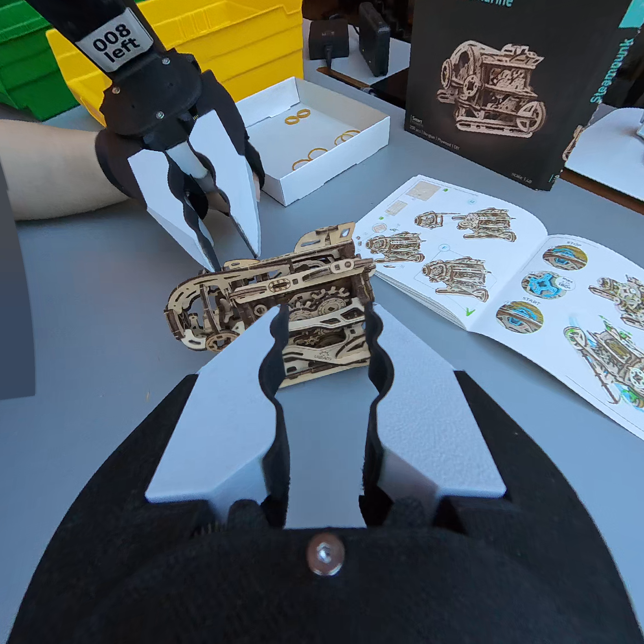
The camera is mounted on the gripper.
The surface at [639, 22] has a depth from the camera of 218 millimeters.
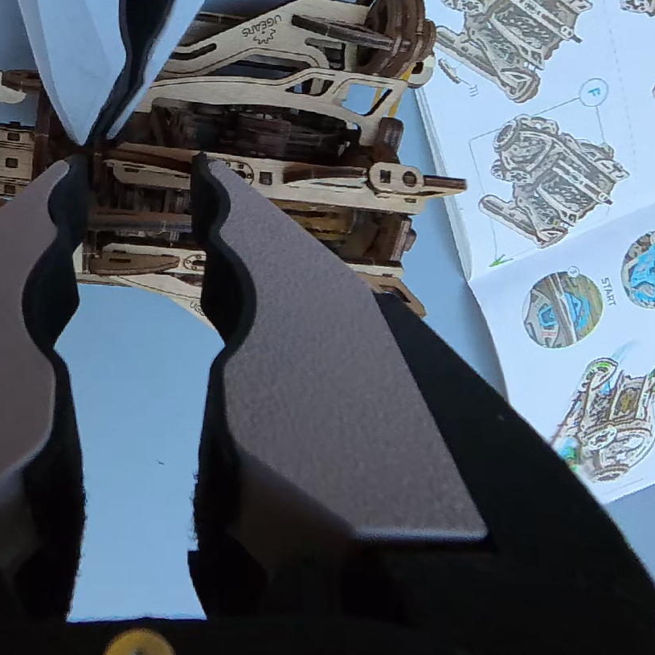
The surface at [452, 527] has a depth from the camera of 74 millimeters.
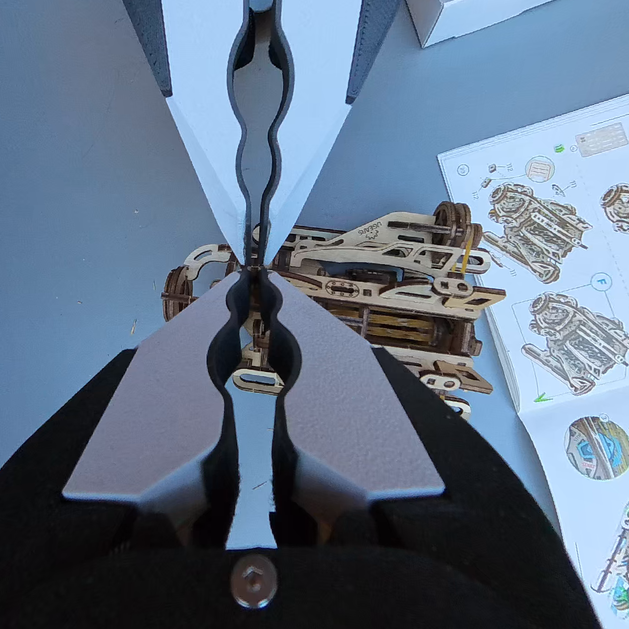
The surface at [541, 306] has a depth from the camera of 238 millimeters.
